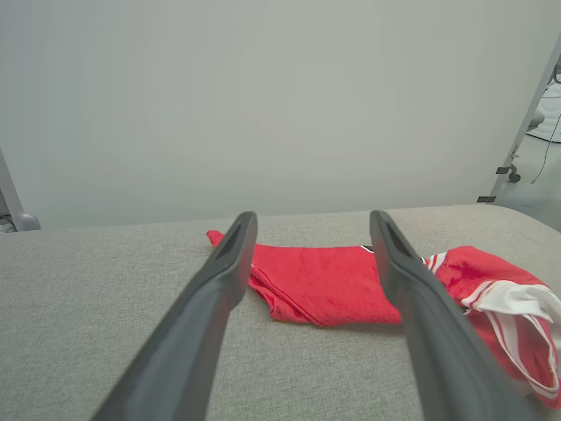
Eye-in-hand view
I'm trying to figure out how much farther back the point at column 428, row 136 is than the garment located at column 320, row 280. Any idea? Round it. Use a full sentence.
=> Behind the garment located at column 320, row 280, at a greater camera distance, sits the point at column 428, row 136, by 0.36 m.
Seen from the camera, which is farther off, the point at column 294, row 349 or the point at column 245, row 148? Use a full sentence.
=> Of the point at column 294, row 349 and the point at column 245, row 148, the more distant from the viewpoint is the point at column 245, row 148.
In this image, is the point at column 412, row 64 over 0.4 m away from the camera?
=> yes
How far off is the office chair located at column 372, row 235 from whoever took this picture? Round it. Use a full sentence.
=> I'd need a view that shows the office chair, and this one doesn't.
